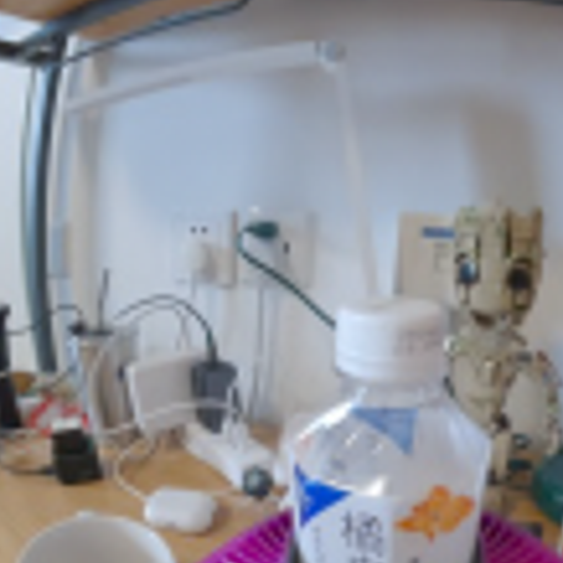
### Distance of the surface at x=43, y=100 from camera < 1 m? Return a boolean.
True

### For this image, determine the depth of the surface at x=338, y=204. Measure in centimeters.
46.4 cm.

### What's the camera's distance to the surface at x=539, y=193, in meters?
I'd estimate 0.389 m.

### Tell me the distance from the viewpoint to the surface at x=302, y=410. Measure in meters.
Maybe 0.504 m.

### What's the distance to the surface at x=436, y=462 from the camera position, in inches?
Estimated at 3.5 in.

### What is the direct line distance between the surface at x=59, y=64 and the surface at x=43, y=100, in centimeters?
My estimate is 17.1 cm.

